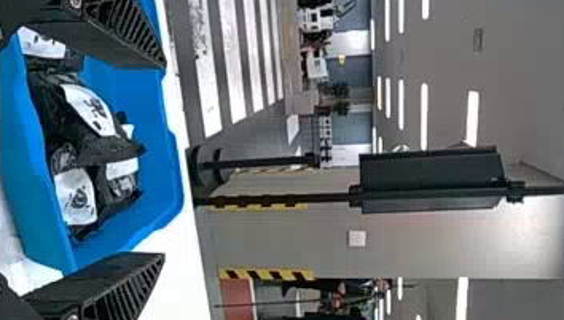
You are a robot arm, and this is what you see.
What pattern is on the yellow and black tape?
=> Diagonal stripes
distance camera the packets at (x=86, y=123)
(in centimetres) Leave out the unit.
=> 34
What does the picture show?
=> A sideways view from a gripper of a blue bin holding black and white packets, with a large indoor space and ceiling lights beyond.
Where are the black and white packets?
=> In the blue bin
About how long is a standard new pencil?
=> About 19 cm
